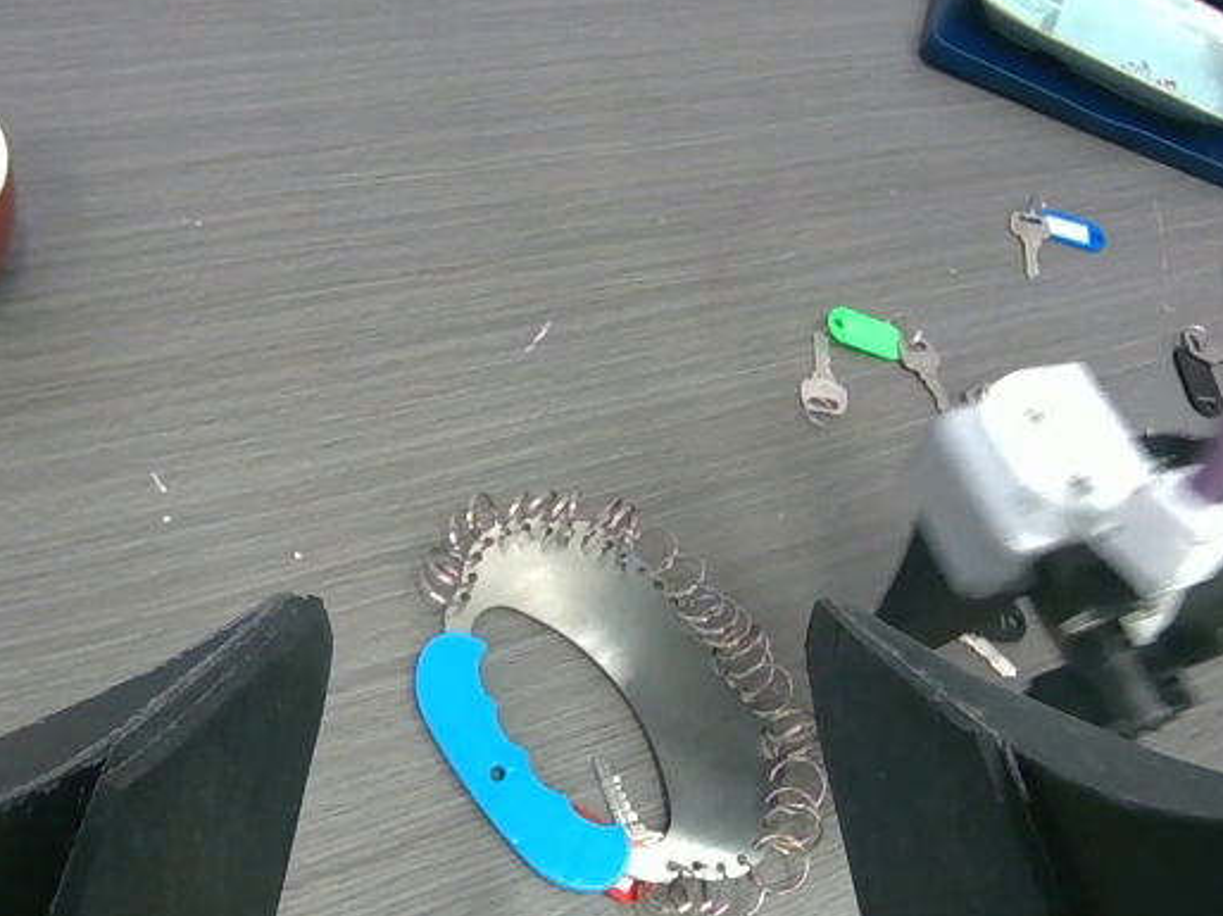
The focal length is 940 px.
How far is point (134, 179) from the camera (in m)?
0.459
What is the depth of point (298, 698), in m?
0.131
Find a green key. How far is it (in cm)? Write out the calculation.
Pixel: (857, 329)
Opposite edges: (829, 321), (899, 345)
Apparent span = sqrt((899 - 829)^2 + (345 - 321)^2) = 74 px
Physical span: about 4.0 cm
Depth = focal length * physical span / apparent span = 940 * 4.0 / 74 = 50.8 cm
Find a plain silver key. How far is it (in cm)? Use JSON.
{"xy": [826, 398], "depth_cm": 47.5}
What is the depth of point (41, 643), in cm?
35.1
